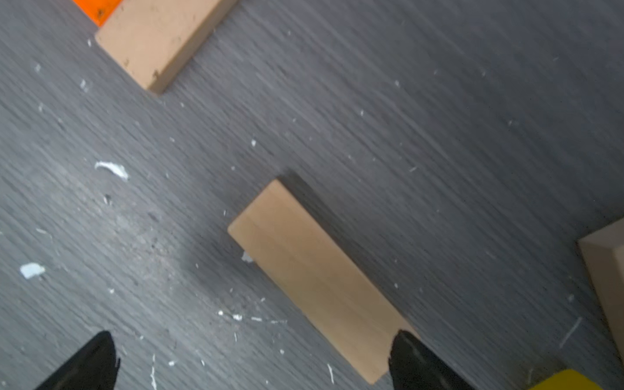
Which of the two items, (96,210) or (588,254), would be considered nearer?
(96,210)

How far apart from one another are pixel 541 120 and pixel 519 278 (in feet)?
0.220

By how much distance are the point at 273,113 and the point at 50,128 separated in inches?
4.11

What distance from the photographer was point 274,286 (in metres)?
0.139

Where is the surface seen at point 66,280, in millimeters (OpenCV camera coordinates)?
(-118, 39, 124)

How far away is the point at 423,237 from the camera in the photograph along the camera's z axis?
0.146 m

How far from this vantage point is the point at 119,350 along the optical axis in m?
0.132

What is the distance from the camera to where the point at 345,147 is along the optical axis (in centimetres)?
13.6

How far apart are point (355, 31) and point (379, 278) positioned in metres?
0.105

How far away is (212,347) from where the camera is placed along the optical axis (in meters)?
0.138

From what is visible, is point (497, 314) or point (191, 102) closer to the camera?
point (191, 102)

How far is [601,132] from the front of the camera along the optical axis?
0.499ft

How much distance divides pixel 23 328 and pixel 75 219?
5.9 cm

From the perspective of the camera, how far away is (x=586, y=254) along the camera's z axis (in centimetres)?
15.5

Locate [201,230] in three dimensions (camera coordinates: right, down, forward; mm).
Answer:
(-52, 15, 131)

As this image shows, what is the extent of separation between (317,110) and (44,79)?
0.127 metres

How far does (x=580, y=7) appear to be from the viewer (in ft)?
0.472

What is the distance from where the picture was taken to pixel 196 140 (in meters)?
0.126

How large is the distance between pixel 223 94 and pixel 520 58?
0.131 m

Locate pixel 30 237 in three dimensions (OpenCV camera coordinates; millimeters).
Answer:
(-134, 20, 119)

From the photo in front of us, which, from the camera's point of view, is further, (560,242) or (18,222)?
(560,242)
